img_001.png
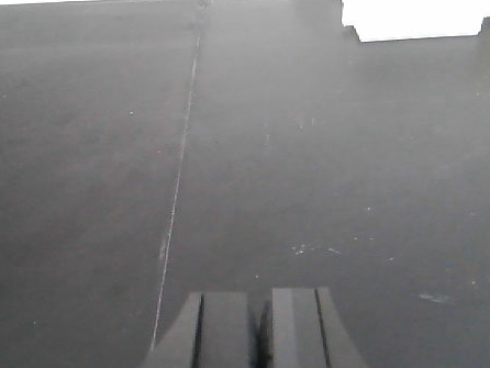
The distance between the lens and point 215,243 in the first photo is 34.6 centimetres.
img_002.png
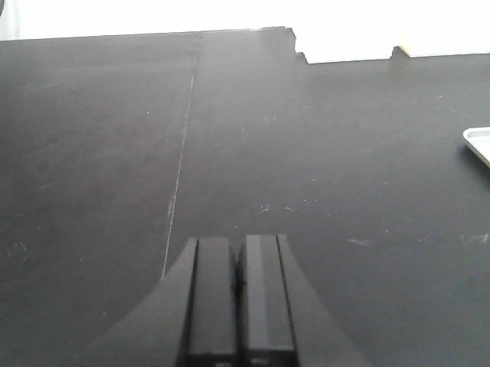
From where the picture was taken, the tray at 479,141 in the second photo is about 39.2 centimetres away.
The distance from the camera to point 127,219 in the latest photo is 33.2 centimetres.
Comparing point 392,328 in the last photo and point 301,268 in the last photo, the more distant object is point 301,268 in the last photo.
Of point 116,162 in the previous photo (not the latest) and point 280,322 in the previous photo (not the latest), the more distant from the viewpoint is point 116,162 in the previous photo (not the latest).
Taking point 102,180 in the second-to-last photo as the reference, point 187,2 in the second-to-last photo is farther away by 33.6 centimetres.
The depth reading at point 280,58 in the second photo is 61.9 centimetres.
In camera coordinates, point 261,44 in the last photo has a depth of 68.0 centimetres.
